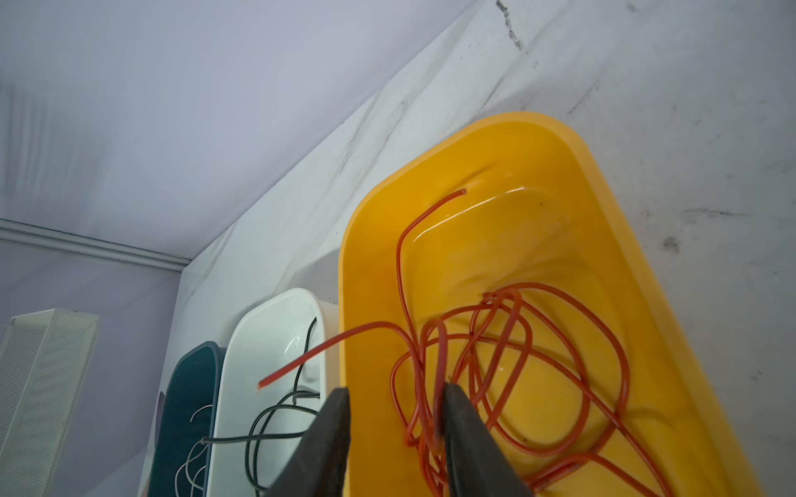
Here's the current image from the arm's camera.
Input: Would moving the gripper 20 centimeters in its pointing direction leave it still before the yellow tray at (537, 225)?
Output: Nope.
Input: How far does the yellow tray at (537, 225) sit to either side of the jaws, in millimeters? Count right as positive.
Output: 97
